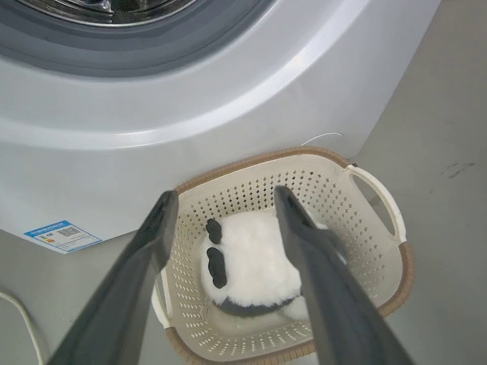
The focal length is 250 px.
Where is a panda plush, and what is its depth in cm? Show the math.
Position in the image: (250, 280)
Endpoints: (237, 213), (258, 315)
Span in the image = √((258 - 237)² + (315 - 213)²) = 104 px
Actual span ≈ 13.9 cm
Distance from the camera = focal length × actual span / span in the image = 250 × 13.9 / 104 = 33.4 cm
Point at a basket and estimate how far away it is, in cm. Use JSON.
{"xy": [214, 337], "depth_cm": 32.7}
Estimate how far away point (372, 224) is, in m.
0.327
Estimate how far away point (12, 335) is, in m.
0.427
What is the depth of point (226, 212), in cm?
45.0
